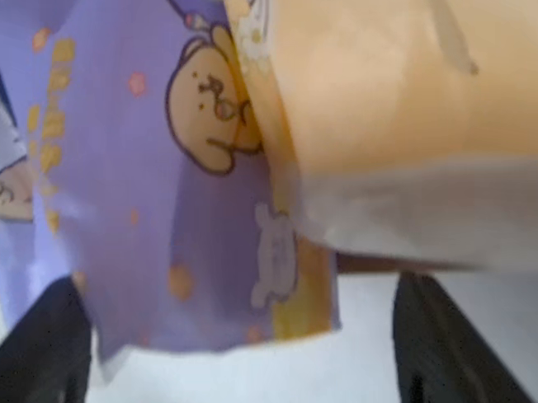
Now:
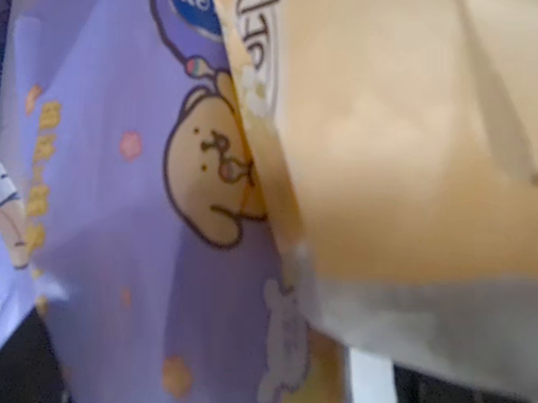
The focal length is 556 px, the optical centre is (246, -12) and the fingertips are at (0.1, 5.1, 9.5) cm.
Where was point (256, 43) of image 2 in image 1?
out of view
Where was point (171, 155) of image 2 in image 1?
[172, 95]
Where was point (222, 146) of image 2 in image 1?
[217, 88]
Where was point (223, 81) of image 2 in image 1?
[218, 33]
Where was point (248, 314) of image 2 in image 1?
[241, 232]
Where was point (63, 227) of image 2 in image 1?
[83, 157]
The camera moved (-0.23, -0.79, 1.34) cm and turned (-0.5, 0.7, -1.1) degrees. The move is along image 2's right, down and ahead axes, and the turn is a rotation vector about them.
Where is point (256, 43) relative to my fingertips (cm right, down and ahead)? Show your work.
Match in image 1: out of view, so can't triangulate
Depth by eye ≈ 7.5 cm
Right of the camera = (x - centre x) × depth / focal length = (256 - 246) × 7.5 / 556 = 0.1 cm
Down from the camera = (y - centre y) × depth / focal length = (43 - (-12)) × 7.5 / 556 = 0.7 cm
Offset = (right, down, depth) - fingertips = (0.1, 0.7, 7.5) - (0.1, 5.1, 9.5) = (0.0, -4.4, -2.0) cm
Between the fingers? no
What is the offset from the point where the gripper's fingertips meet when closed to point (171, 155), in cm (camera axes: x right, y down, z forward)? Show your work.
Match in image 1: (172, 95)
Lens distortion: small
Corrected for the turn = (172, 95) rotated by (0.5, -0.7, 1.1) degrees = (163, 89)
Shift in y = 89 - 155 = -66 px
Pixels from centre = 89 - (-12) = 101 px
Depth = (focal length × move down - pixels from centre × move ahead) / shift = (556 × (-0.79) - 101 × 1.34) / (-66) = (-439.24 - 135.34) / (-66) = -574.58 / (-66) = 8.7 cm
Right of the camera ≈ -1.2 cm
Down from the camera ≈ 2.4 cm
Offset = (right, down, depth) - fingertips = (-1.2, 2.4, 8.7) - (0.1, 5.1, 9.5) = (-1.3, -2.7, -0.8) cm
Between the fingers? no
